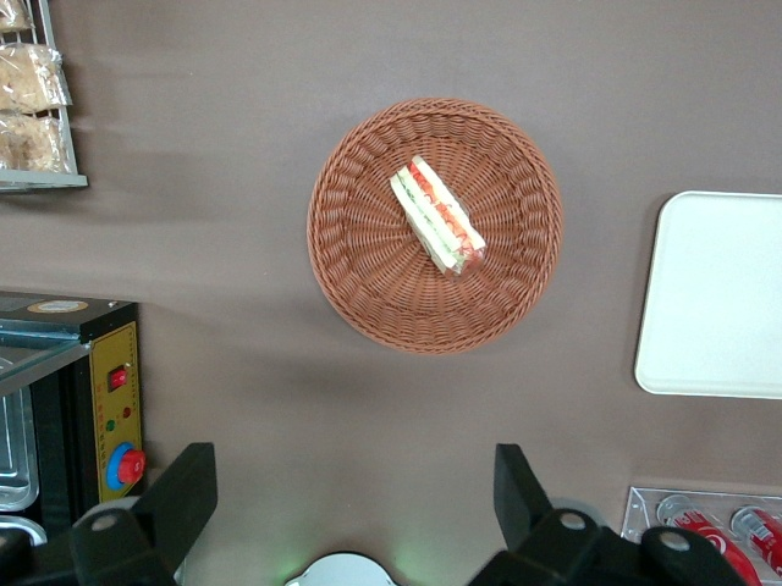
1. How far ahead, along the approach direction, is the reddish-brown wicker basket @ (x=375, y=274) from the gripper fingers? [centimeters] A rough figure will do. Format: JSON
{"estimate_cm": 45}
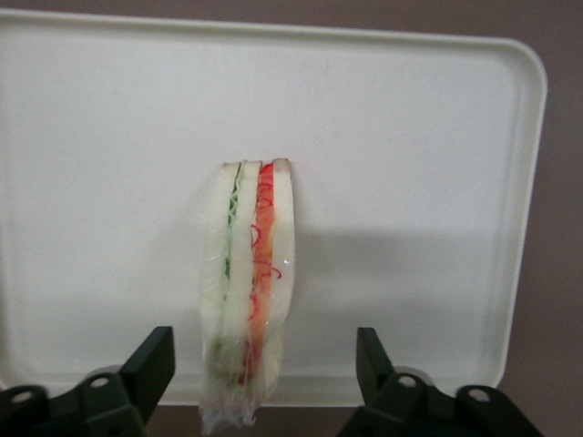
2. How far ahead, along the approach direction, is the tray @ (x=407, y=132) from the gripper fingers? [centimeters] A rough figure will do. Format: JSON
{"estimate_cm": 10}
